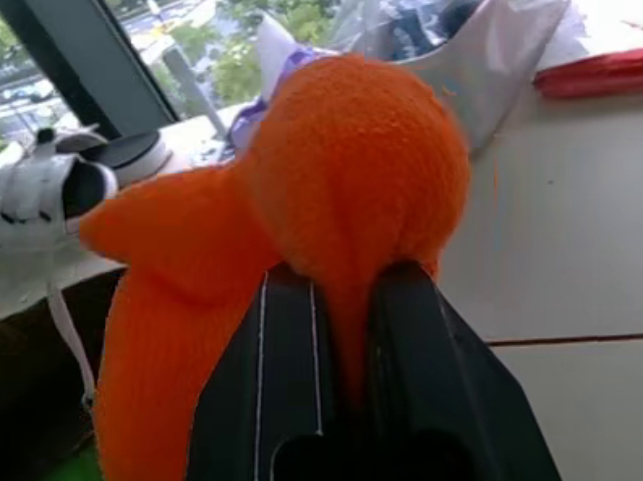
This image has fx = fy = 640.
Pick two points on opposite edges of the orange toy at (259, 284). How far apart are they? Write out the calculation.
Actual size ~ 7.7 cm
Opposite edges: (96, 404), (460, 137)
Size in the image = sqrt((460 - 96)**2 + (404 - 137)**2) = 451 px
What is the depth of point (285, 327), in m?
0.076
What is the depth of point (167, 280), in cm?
11.0
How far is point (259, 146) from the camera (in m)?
0.098
